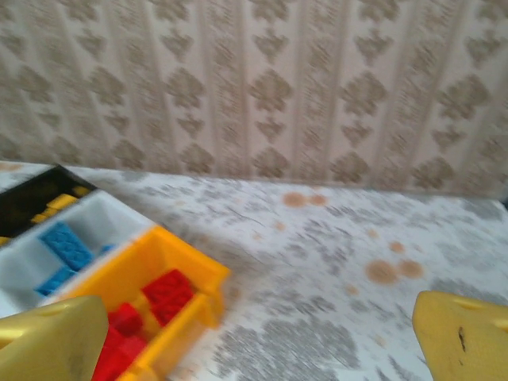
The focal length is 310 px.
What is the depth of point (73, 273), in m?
0.39
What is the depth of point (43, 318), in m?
0.07
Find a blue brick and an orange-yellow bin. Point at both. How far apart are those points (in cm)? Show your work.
Blue brick: at (59, 238), depth ~ 38.0 cm
Orange-yellow bin: at (159, 252), depth ~ 38.8 cm
Gap across the image ~ 12.5 cm
Depth gap = 38.8 - 38.0 = 0.8 cm
Distance = sqrt(gap across the image**2 + depth gap**2) = sqrt(12.5**2 + 0.8**2) = 12.5 cm
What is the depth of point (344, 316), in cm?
36.7
